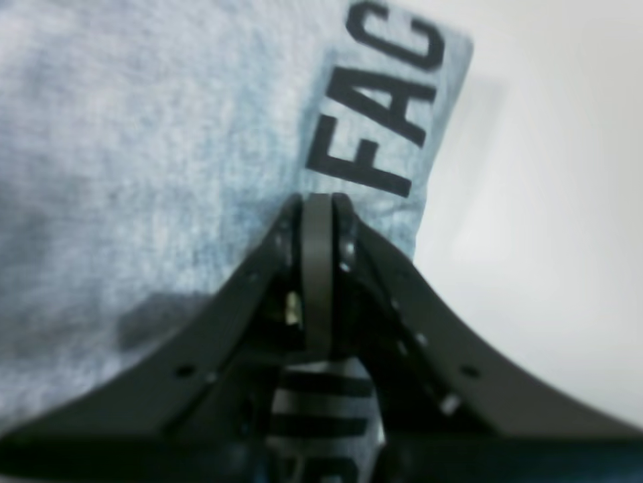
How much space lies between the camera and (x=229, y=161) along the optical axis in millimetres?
114

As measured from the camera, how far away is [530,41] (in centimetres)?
12.6

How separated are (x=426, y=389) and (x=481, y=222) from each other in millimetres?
78

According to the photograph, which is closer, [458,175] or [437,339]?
[437,339]

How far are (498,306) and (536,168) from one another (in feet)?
0.165

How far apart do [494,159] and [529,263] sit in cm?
3.8

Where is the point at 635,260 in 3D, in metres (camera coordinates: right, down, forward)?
(0.114, 0.007, 0.124)

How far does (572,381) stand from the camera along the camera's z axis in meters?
0.119

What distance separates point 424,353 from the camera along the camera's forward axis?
6.0 cm

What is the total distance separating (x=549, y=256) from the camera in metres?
0.121

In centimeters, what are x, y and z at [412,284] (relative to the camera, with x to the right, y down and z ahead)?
(2.0, 0.9, 7.9)

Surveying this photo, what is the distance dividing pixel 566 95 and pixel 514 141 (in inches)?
1.11

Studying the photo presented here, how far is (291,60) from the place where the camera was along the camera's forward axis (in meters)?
0.116

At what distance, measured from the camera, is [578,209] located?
123 millimetres

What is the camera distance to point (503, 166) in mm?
122

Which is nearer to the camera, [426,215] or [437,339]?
[437,339]

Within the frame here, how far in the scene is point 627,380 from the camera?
12.1cm

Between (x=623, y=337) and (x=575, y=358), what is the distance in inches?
0.81

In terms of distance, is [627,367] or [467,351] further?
[627,367]

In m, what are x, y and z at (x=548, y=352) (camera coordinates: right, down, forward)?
(0.077, 0.038, 0.119)

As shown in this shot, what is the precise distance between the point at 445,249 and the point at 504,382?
0.069 metres
